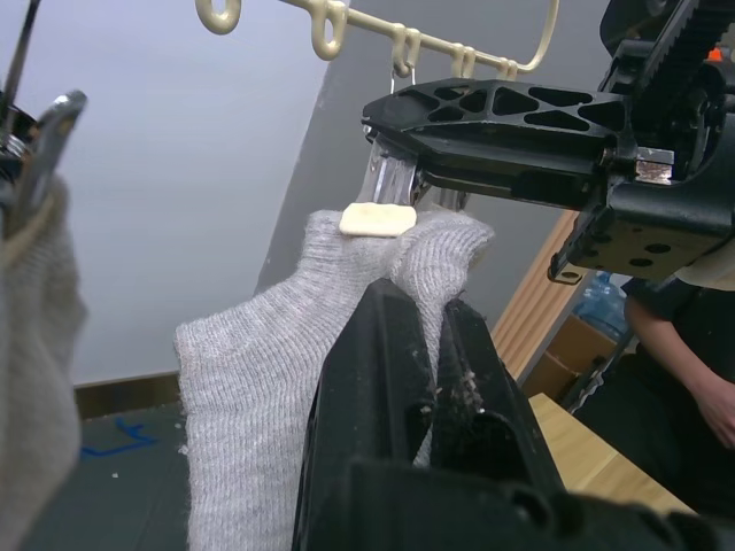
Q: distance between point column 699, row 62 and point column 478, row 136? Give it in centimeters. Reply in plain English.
Approximately 5 cm.
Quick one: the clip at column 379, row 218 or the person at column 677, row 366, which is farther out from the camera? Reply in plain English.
It's the person.
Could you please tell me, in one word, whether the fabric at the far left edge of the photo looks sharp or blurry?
Blurry
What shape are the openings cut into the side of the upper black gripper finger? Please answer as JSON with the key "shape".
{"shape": "roughly triangular"}
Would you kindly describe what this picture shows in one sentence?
Black robotic grippers are handling a grey knitted sock beneath a cream-coloured hanging rack, with part of a seated person visible in the background.
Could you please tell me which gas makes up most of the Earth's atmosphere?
Nitrogen
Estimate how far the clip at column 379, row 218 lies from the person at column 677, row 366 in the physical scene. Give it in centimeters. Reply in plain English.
Approximately 98 cm.
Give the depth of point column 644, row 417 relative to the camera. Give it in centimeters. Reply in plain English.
The camera is 91 cm from point column 644, row 417.
